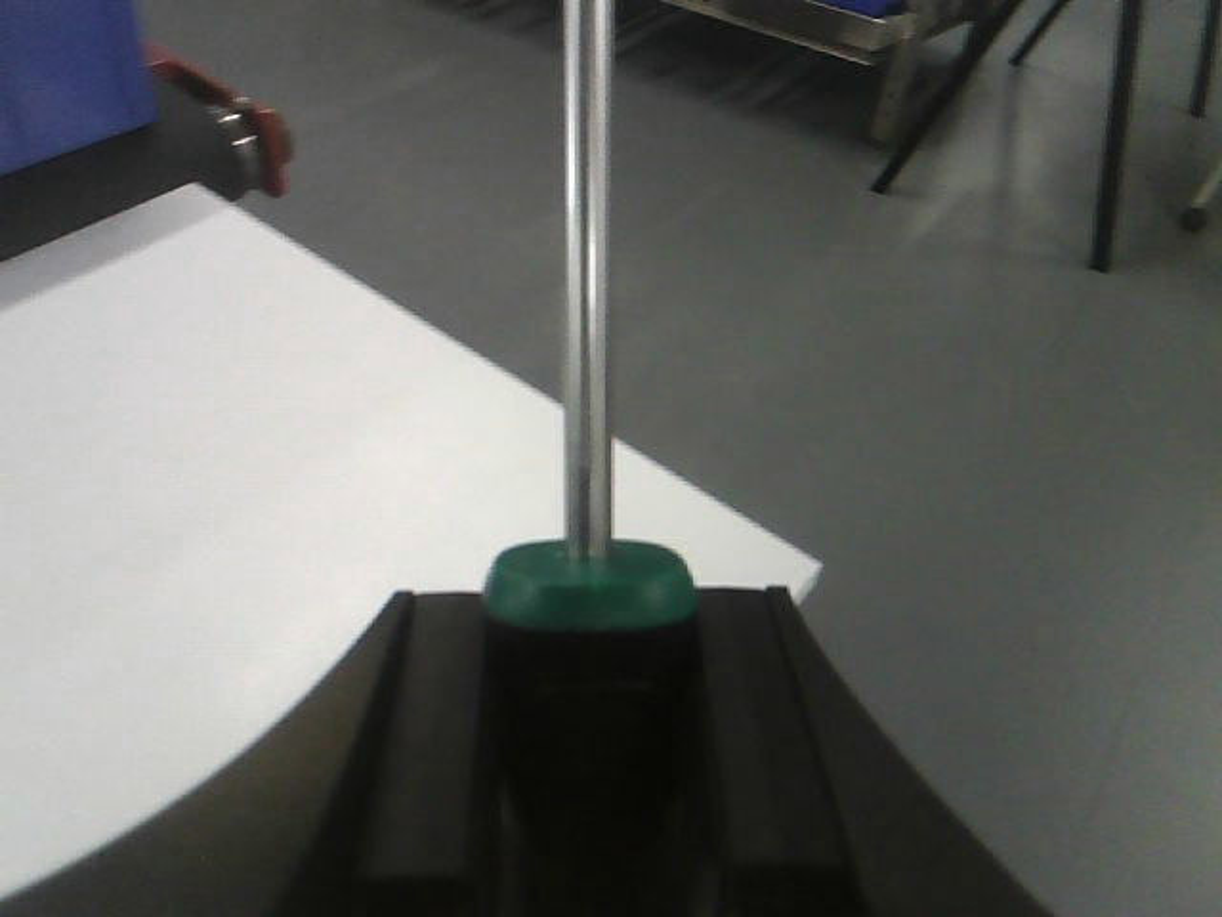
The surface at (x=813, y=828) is 15.8 in above the tabletop.
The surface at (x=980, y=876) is 16.0 in above the tabletop.
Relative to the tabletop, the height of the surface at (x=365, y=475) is 0.0 in.
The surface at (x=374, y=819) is 15.7 in above the tabletop.
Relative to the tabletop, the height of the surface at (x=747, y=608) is 15.2 in.
